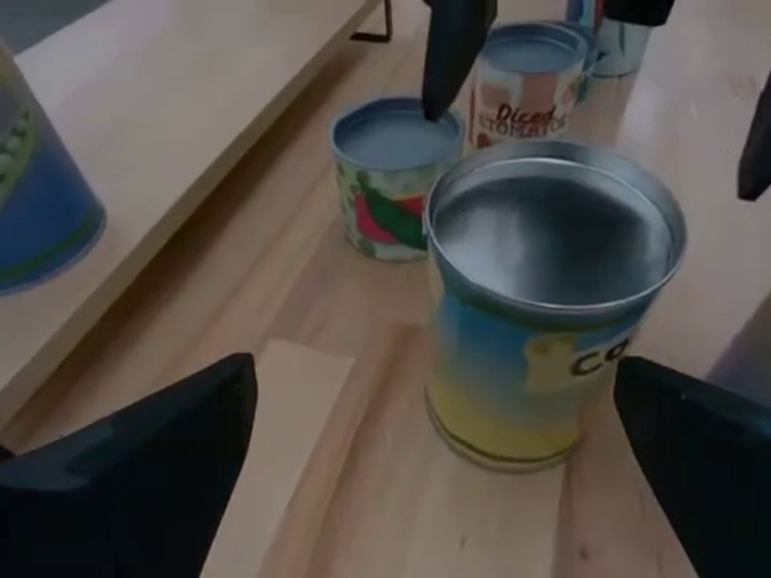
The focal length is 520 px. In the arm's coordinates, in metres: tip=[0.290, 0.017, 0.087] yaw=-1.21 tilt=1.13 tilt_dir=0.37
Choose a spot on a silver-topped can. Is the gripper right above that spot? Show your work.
Silver-topped can: at (534, 53)
Spot straight below the gripper: (436, 548)
Error right in the image ≈ 0.067 m
Error up in the image ≈ 0.247 m
Image right, in the arm's axes = (cos(yaw), sin(yaw)) = (cos(-1.21), sin(-1.21)) = (0.353, -0.936)
Image up, in the arm's axes = (-sin(yaw), cos(yaw)) = (0.936, 0.353)
Move = error right * image right + error up * image up = 0.067 * (0.353, -0.936) + 0.247 * (0.936, 0.353) = (0.255, 0.024) m
New position = tip + move = (0.290, 0.017) + (0.255, 0.024) = (0.545, 0.041) m
Length of the move = sqrt(0.255^2 + 0.024^2) = 0.256 m
Lined up (within 0.02 m)? 0.256 >= 0.02, so no
